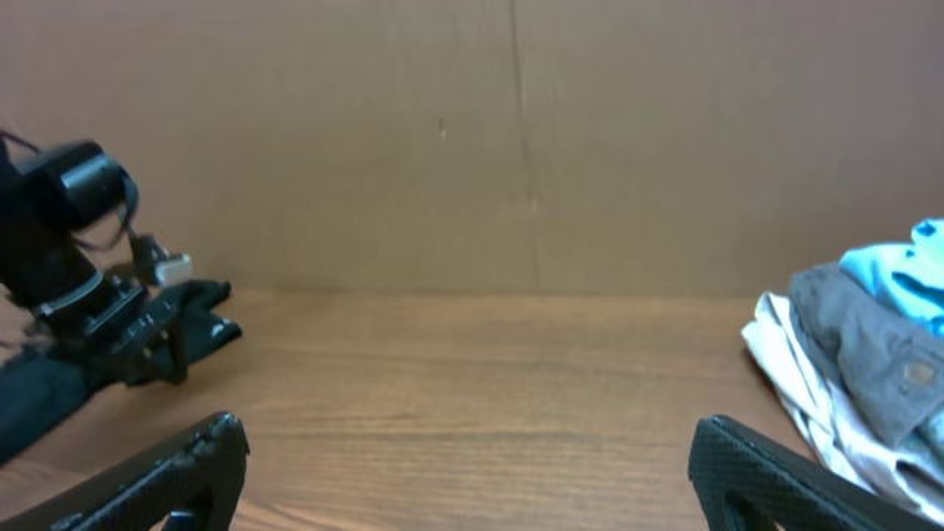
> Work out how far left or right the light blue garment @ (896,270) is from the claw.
0.333 metres right
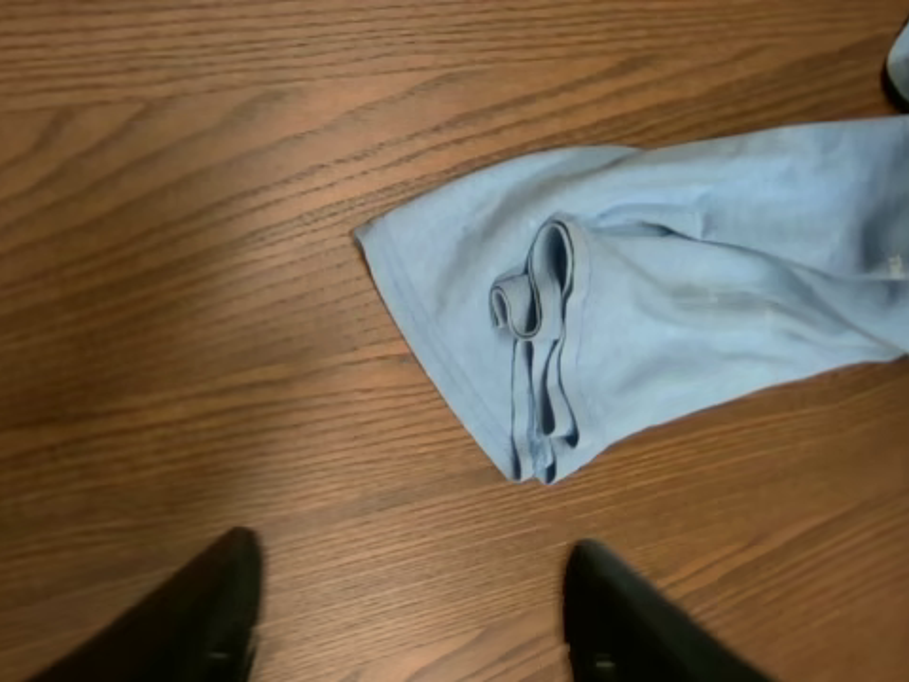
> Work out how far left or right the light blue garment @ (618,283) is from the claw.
0.104 metres right
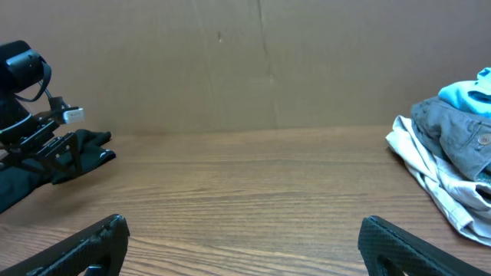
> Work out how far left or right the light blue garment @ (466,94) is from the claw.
0.318 metres right
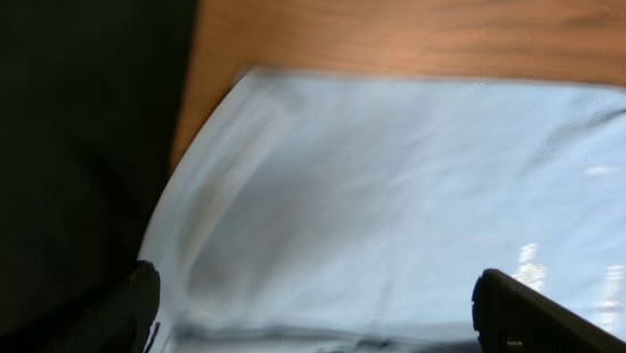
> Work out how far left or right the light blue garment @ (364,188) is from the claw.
0.027 metres right
